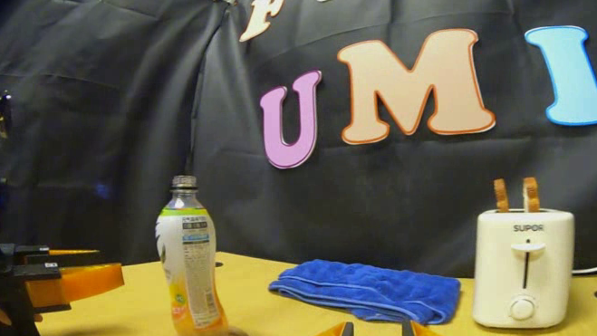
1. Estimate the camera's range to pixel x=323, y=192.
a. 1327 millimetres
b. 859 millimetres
b. 859 millimetres
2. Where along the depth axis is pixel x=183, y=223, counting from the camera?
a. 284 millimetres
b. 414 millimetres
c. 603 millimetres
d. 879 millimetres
a. 284 millimetres
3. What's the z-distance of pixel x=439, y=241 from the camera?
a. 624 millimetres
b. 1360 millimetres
a. 624 millimetres
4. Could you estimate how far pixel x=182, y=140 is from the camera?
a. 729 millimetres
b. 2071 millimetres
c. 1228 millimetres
c. 1228 millimetres
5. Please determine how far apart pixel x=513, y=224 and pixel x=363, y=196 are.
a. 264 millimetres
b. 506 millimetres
b. 506 millimetres
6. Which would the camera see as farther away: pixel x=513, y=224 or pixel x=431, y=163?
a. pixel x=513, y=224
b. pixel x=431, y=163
b. pixel x=431, y=163
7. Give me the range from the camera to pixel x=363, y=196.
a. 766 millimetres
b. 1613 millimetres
a. 766 millimetres
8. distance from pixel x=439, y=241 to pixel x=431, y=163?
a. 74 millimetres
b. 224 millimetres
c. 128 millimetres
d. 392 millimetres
b. 224 millimetres
